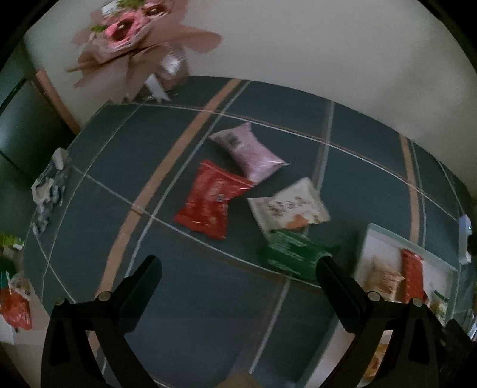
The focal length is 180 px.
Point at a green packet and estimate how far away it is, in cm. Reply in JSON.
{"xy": [295, 254], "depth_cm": 17.7}
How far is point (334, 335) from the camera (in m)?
0.16
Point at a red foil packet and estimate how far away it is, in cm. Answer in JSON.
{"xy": [210, 200], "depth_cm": 20.3}
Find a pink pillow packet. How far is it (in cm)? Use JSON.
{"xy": [249, 152], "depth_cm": 23.2}
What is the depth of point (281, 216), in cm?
21.0
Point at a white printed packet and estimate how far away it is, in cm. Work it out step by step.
Location: (291, 206)
Opposite edges: (281, 189), (296, 228)
Size in the image = sqrt((296 - 281)^2 + (228 - 189)^2) = 42 px
Actual size: about 5.1 cm
Depth = focal length * actual size / size in the image = 180 * 5.1 / 42 = 21.9 cm
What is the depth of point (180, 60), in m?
0.25
